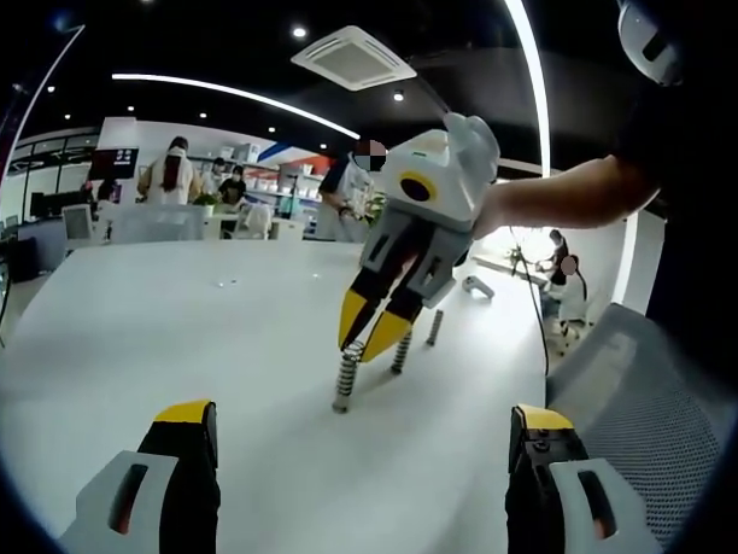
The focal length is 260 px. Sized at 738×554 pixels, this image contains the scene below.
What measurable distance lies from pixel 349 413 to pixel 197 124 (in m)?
5.460

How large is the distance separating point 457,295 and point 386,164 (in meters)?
0.653

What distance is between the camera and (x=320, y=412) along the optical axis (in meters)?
0.202

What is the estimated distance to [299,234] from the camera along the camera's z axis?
319.8 centimetres

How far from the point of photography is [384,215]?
0.225 metres

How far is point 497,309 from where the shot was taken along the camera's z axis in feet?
2.229

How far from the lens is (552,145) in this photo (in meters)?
2.869

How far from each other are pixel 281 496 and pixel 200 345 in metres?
0.211

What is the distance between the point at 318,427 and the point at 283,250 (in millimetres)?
897

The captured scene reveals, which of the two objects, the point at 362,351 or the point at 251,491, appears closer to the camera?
the point at 251,491

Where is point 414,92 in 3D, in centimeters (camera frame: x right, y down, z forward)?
(65.0, -268.7, 295.0)

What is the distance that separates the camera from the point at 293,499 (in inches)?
4.36

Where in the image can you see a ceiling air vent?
(352,57)

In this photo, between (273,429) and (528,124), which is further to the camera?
(528,124)

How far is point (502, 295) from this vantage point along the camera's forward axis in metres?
0.904

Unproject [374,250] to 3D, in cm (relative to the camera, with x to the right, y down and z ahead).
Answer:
(0.5, -2.3, 21.7)

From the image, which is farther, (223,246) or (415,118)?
(415,118)

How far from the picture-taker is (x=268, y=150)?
4.475m
